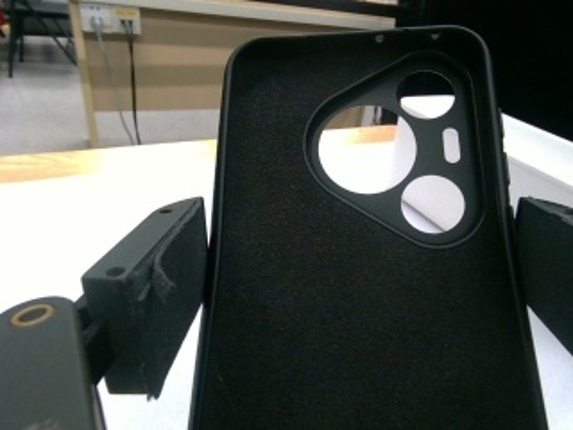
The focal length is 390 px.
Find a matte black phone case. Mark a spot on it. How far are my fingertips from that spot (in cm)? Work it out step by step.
Where the fingertips would meet: pixel (353, 222), depth ≈ 11.2 cm
Matte black phone case: pixel (364, 335), depth ≈ 9.1 cm
Forward = object depth - fingertip depth = 9.1 - 11.2 = -2.1 cm
Right of the fingertips ≈ 0.1 cm
Down from the fingertips ≈ 2.6 cm
Distance = √(forward² + right² + down²) = √((-2.1)² + 0.1² + 2.6²) = 3.3 cm
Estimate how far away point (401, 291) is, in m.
0.093
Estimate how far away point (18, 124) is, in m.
1.944
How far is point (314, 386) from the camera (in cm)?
8.9
